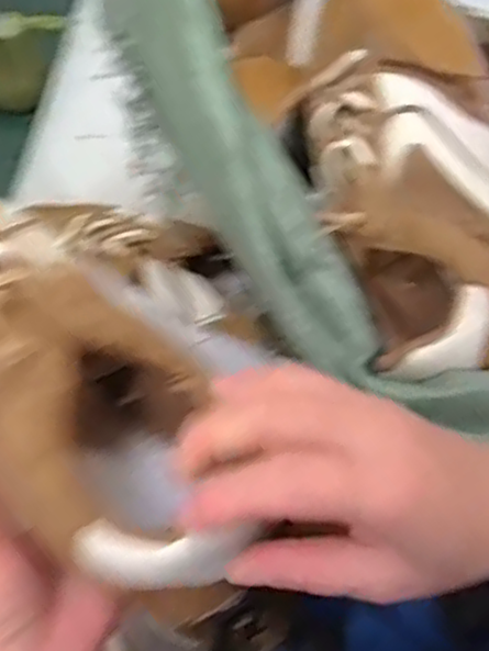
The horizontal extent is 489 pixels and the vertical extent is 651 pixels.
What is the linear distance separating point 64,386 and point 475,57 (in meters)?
0.289

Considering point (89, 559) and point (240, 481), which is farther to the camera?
point (89, 559)

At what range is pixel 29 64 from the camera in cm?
77.4

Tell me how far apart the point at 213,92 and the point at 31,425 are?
8.92 inches

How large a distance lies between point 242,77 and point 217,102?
6.1 centimetres

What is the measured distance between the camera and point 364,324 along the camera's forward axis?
44.8 centimetres

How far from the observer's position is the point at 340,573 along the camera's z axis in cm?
26.7

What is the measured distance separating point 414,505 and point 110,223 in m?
0.438

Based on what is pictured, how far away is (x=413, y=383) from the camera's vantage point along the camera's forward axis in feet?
1.376

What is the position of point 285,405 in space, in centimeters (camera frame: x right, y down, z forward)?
(1.4, 2.7, 26.1)

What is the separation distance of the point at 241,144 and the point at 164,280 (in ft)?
0.537

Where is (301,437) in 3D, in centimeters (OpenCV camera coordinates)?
(1.8, 3.6, 25.3)

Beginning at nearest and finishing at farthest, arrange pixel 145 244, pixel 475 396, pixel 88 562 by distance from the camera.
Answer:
1. pixel 88 562
2. pixel 475 396
3. pixel 145 244

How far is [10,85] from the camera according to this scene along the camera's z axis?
77.8cm

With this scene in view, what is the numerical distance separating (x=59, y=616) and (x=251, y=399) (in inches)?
5.06

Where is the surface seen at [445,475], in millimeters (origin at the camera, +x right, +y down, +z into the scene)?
(66, 49, 255)

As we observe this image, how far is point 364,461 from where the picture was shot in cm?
25.1

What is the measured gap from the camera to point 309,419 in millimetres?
256

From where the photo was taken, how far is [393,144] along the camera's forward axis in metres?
0.430

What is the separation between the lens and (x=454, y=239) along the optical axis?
0.419 metres

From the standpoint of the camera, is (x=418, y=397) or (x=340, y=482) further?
(x=418, y=397)

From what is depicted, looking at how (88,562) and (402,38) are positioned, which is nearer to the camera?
(88,562)

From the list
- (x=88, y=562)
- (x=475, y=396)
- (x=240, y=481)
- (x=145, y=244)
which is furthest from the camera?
(x=145, y=244)
